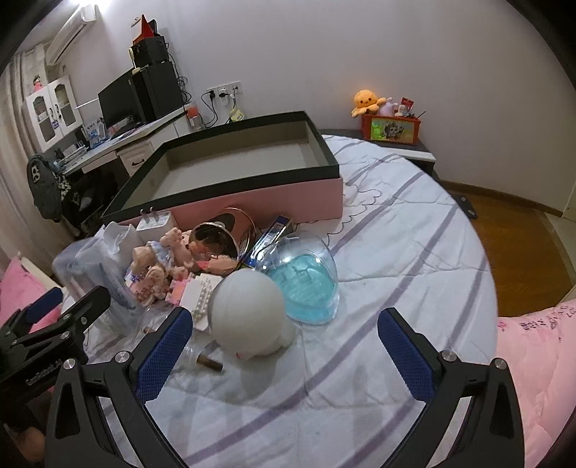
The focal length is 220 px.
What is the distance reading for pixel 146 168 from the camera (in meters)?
0.302

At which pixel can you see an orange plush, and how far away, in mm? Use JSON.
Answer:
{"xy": [365, 100], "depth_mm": 925}

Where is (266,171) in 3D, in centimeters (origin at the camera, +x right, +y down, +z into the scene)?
(-2.3, -10.5, 29.9)

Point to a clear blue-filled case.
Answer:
[306,284]

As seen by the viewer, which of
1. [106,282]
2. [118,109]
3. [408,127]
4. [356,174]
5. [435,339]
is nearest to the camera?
[435,339]

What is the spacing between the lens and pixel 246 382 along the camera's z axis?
125mm

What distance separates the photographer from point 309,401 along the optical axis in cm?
11.1

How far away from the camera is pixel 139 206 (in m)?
0.199

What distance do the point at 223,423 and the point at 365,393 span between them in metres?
0.092

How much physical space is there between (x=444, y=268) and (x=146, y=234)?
0.928 feet

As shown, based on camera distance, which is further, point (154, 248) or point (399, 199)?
point (399, 199)

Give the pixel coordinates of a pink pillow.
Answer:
(533, 360)

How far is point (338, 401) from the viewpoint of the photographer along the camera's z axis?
0.108 m

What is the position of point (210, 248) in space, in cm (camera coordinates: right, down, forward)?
(-5.8, 0.2, 17.1)

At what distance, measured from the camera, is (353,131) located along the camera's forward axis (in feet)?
3.871

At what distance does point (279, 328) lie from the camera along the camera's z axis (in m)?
0.112

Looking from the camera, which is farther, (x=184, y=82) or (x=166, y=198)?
(x=184, y=82)

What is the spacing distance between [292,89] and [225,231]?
1.321m

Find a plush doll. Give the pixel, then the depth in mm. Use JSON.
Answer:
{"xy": [162, 259], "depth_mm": 165}

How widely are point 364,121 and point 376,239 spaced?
1123mm

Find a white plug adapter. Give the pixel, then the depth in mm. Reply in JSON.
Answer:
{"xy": [155, 221], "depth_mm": 193}

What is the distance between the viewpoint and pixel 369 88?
3.252 ft
